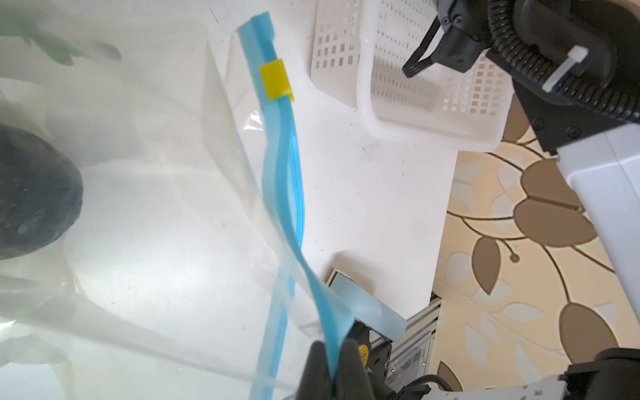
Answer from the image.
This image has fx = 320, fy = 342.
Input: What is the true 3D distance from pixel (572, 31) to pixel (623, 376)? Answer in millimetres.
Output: 231 mm
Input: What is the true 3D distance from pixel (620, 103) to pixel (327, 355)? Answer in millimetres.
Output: 168 mm
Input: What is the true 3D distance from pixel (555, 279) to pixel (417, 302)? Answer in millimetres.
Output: 254 mm
